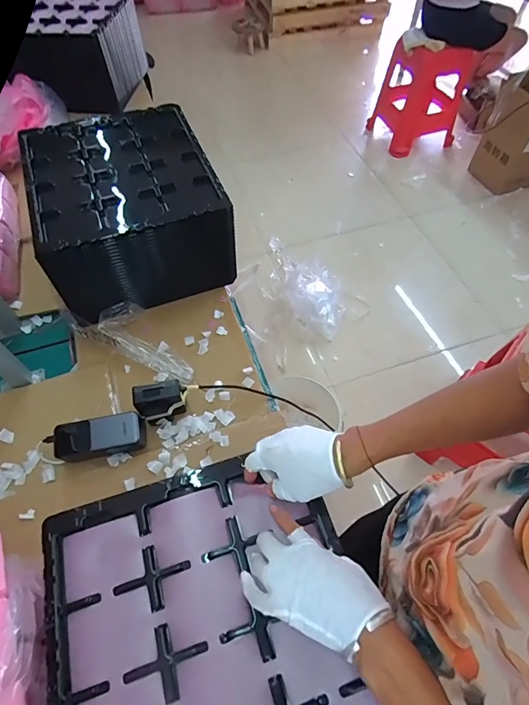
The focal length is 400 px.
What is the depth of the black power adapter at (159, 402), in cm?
66.3
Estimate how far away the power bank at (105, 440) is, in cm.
64.4
